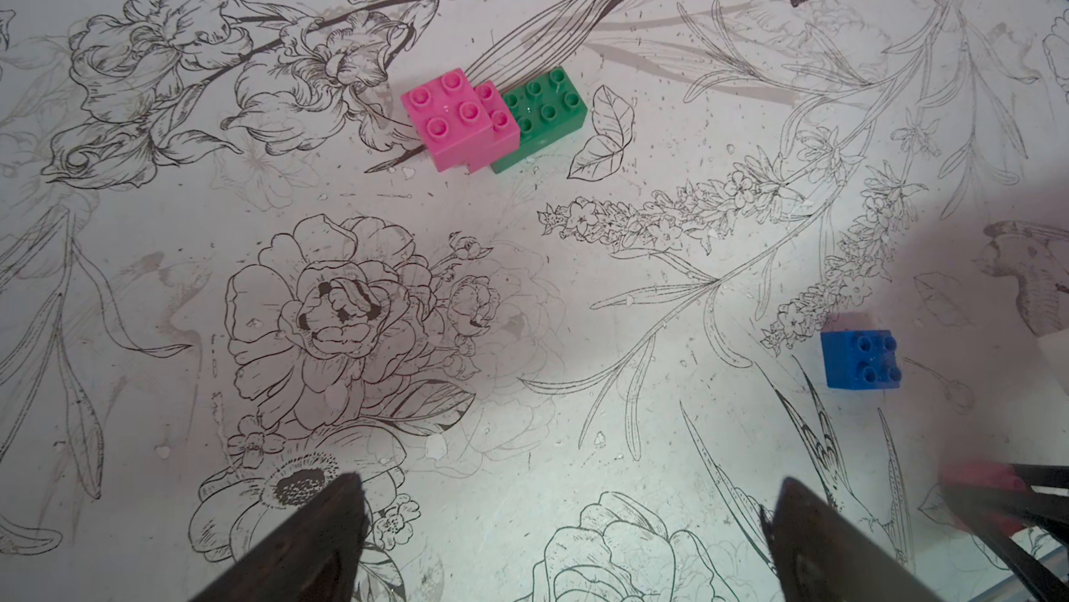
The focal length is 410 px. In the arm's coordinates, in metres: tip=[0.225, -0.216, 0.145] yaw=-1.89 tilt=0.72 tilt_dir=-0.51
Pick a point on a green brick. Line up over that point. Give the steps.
Green brick: pixel (551, 107)
Going straight down, the gripper lands at: (529, 427)
Offset right in the picture ≈ 0.007 m
Offset up in the picture ≈ 0.166 m
Picture right, in the arm's axes = (cos(yaw), sin(yaw)) = (cos(-1.89), sin(-1.89)) = (-0.314, -0.949)
Picture up, in the arm's axes = (-sin(yaw), cos(yaw)) = (0.949, -0.314)
Move = offset right * picture right + offset up * picture up = 0.007 * (-0.314, -0.949) + 0.166 * (0.949, -0.314) = (0.155, -0.059) m
Target = tip + move = (0.225, -0.216) + (0.155, -0.059) = (0.380, -0.275) m
Distance to move = sqrt(0.155^2 + (-0.059)^2) = 0.166 m
Lined up to begin with (within 0.02 m)? 0.166 >= 0.02, so no
